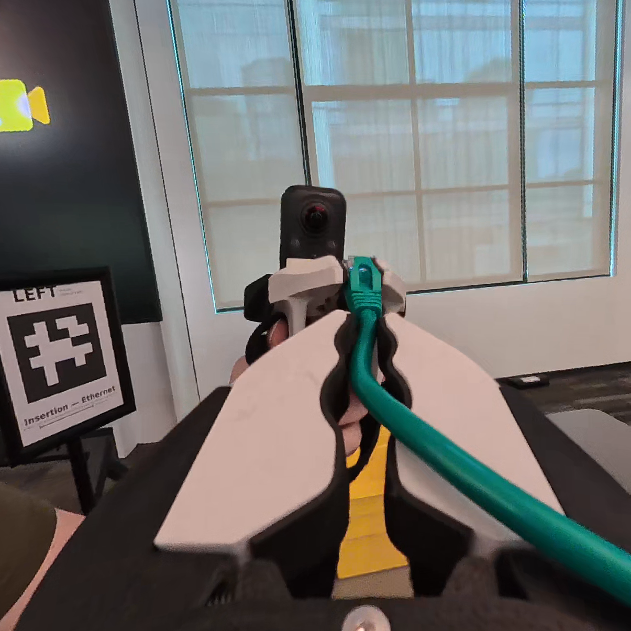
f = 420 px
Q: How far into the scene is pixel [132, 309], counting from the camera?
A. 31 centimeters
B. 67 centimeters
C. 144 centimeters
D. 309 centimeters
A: C. 144 centimeters
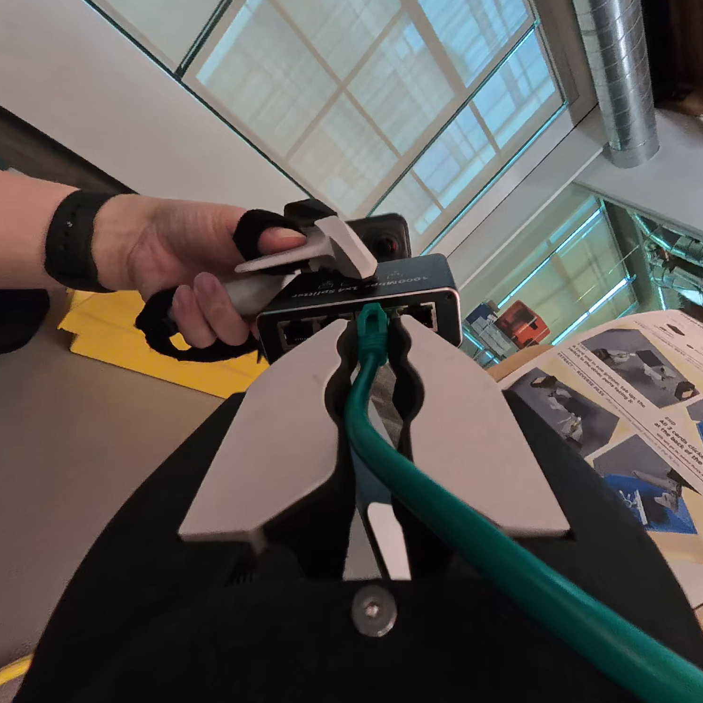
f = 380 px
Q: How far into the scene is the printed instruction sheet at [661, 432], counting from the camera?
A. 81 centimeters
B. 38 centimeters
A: B. 38 centimeters
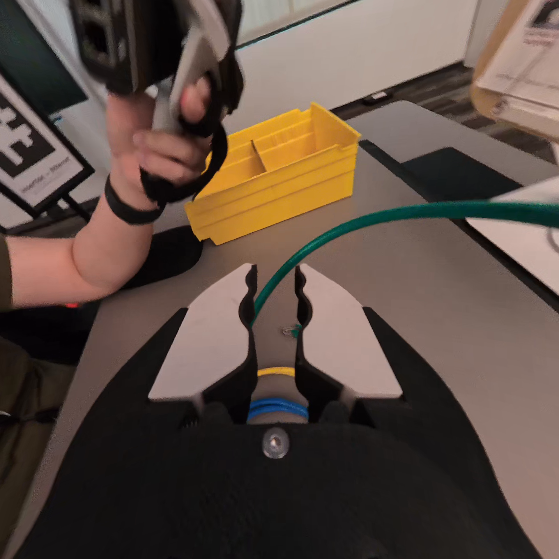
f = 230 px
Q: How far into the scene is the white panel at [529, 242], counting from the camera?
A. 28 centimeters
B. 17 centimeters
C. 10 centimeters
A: A. 28 centimeters
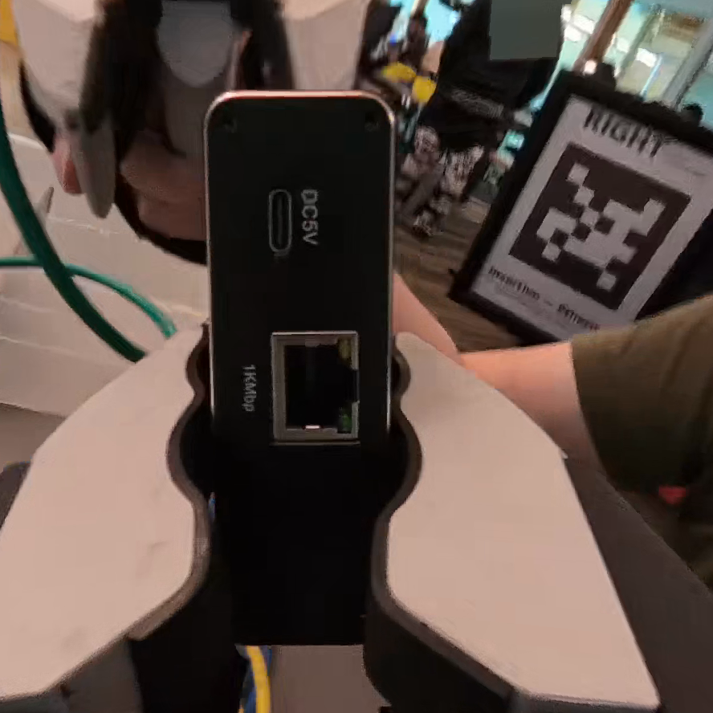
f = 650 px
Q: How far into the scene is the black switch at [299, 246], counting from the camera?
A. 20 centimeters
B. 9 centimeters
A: B. 9 centimeters
